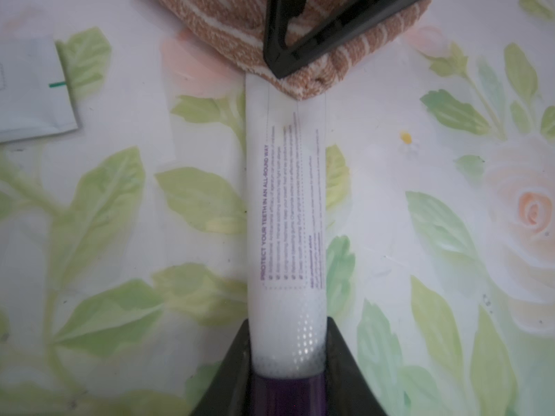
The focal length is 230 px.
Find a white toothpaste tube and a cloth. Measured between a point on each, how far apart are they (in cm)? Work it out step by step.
White toothpaste tube: at (284, 215), depth ≈ 10.2 cm
Cloth: at (306, 65), depth ≈ 12.0 cm
Gap across the image ≈ 7.2 cm
Depth gap = 12.0 - 10.2 = 1.8 cm
Total distance = sqrt(gap across the image^2 + depth gap^2) = sqrt(7.2^2 + 1.8^2) = 7.4 cm
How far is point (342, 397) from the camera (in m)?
0.063
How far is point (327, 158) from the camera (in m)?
0.127
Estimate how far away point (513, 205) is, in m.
0.145
